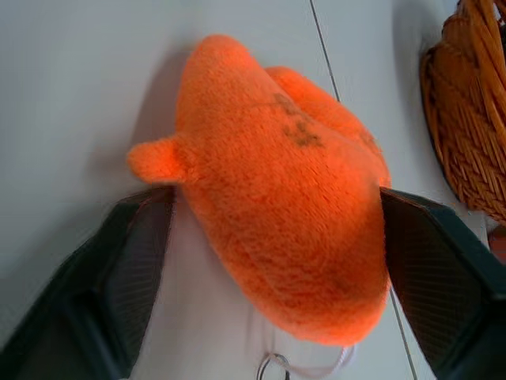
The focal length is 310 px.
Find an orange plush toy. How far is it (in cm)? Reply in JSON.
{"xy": [280, 172], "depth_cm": 8.3}
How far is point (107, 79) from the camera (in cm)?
10.3
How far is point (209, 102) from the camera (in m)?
0.09
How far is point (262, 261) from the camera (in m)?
0.08
